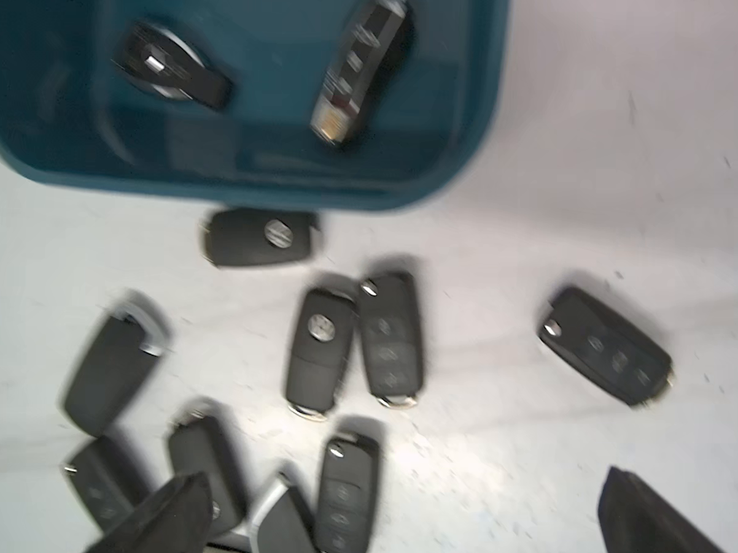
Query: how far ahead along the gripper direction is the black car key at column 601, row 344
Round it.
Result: 10cm
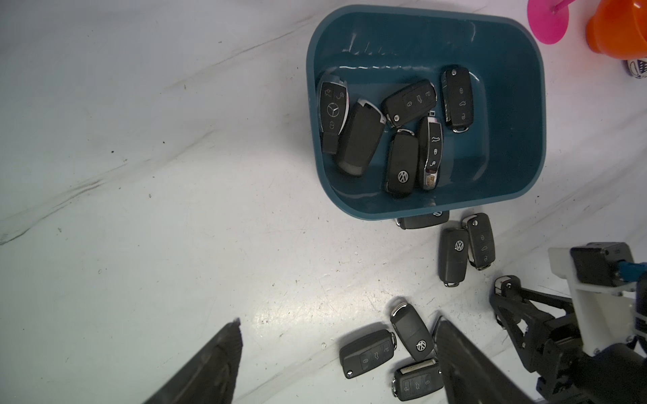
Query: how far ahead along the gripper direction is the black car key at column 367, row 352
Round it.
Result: 9cm
